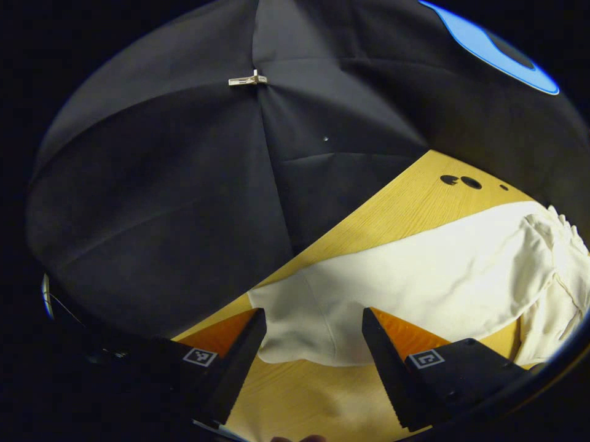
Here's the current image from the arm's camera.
What distance separates the spread sleeve located at (416, 277) from the camera?
18.3 centimetres

As seen in the photo, which lies farther from the camera: point (387, 272) or point (203, 346)?
Point (387, 272)

What's the distance to point (305, 321) from the camera position?
17.1 centimetres

